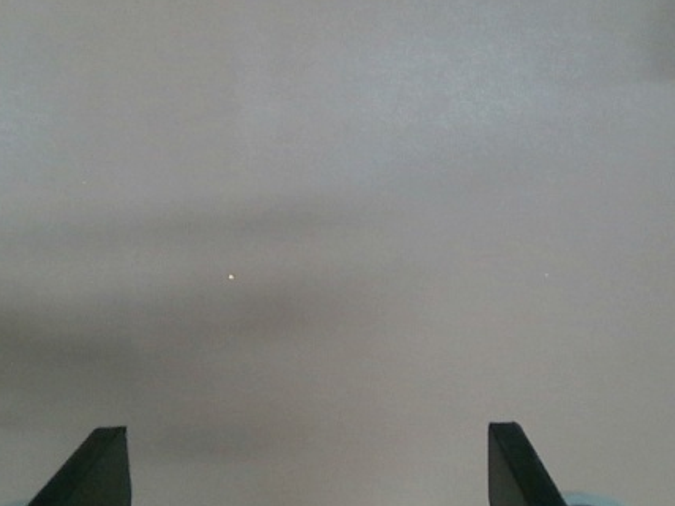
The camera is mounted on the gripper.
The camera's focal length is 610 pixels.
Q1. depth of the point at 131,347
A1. 0.634 m.

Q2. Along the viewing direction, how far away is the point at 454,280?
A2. 0.602 m.

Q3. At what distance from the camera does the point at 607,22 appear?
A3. 0.548 m.

